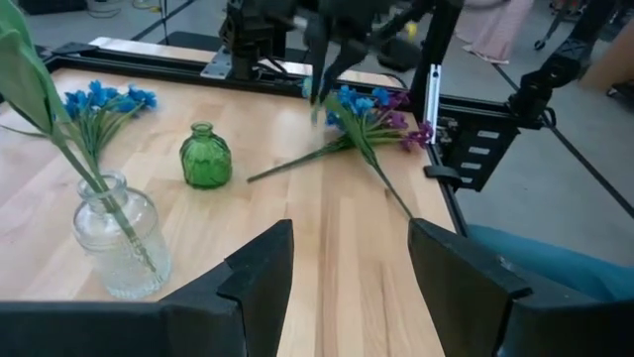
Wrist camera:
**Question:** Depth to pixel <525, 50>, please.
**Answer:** about 4143 mm

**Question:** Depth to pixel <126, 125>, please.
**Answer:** about 522 mm

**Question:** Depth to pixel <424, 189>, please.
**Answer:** about 492 mm

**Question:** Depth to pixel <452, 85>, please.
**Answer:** about 2970 mm

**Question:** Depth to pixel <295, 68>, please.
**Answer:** about 758 mm

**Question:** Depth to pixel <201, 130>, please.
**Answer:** about 403 mm

